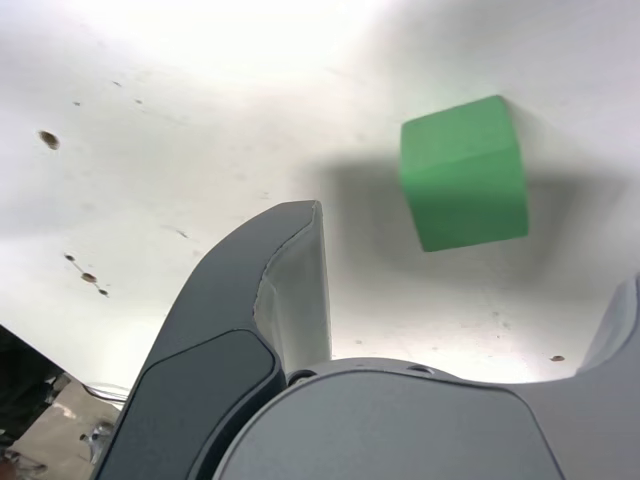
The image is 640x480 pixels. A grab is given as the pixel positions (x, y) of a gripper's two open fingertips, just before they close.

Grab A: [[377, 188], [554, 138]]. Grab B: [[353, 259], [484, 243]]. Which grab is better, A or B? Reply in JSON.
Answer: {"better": "A", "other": "misses"}

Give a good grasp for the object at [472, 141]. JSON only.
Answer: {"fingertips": [[385, 180], [542, 142]]}

